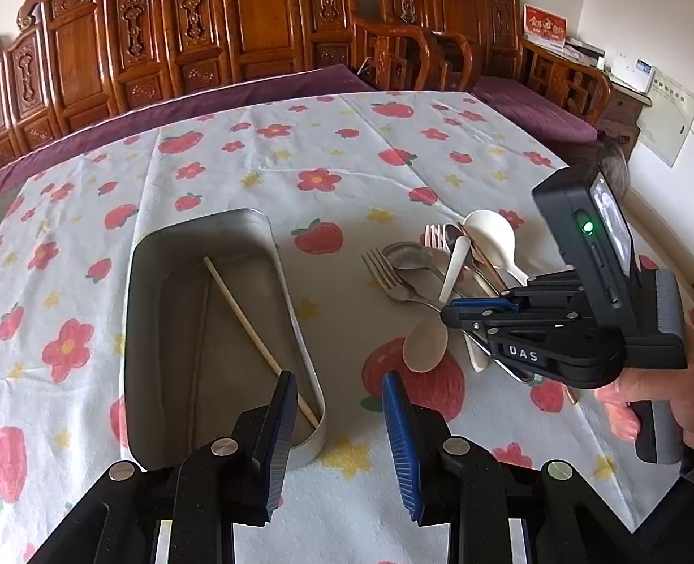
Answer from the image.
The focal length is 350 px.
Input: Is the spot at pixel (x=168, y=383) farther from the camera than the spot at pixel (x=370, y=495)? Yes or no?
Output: yes
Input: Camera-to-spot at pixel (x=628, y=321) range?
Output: about 12.8 cm
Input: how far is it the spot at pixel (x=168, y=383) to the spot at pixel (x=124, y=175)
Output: about 37.8 cm
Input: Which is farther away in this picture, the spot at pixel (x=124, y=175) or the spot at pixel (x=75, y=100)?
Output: the spot at pixel (x=75, y=100)
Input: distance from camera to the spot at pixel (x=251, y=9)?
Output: about 90.6 cm
